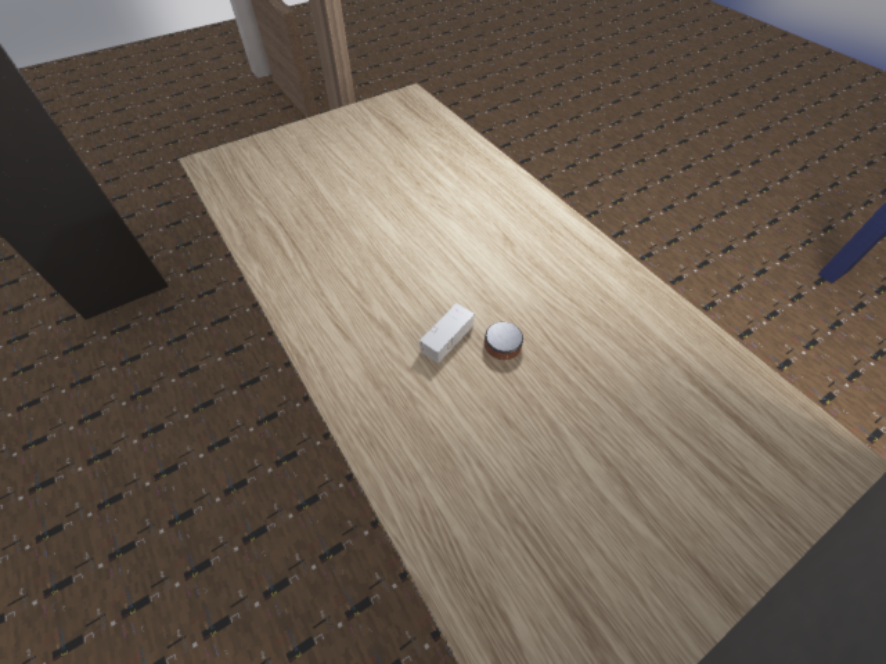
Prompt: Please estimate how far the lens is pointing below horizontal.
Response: Approx. 54°.

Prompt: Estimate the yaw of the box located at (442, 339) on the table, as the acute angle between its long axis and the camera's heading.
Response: Approx. 38°.

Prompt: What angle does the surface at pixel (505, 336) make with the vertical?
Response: Approx. 90°.

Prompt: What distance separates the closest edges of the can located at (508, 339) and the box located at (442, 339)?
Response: Approx. 4.1 centimetres.

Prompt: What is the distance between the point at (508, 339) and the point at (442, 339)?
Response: Approx. 14.5 centimetres.

